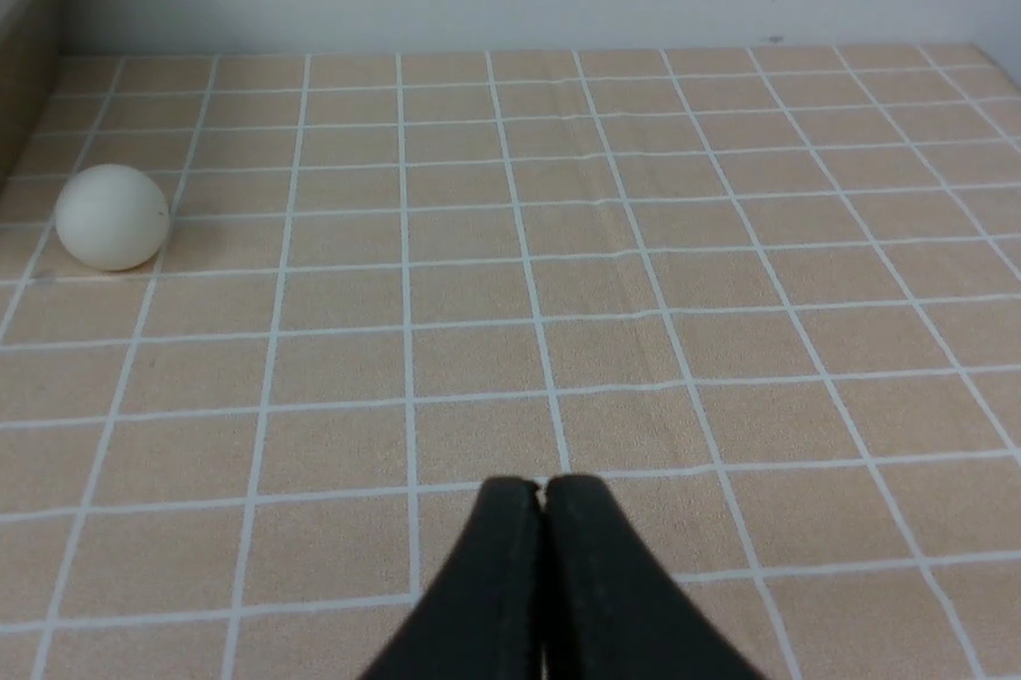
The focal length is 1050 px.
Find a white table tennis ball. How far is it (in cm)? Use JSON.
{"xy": [109, 205], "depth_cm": 39.2}
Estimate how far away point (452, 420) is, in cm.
34.7
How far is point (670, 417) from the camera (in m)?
0.347
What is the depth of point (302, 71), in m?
0.553
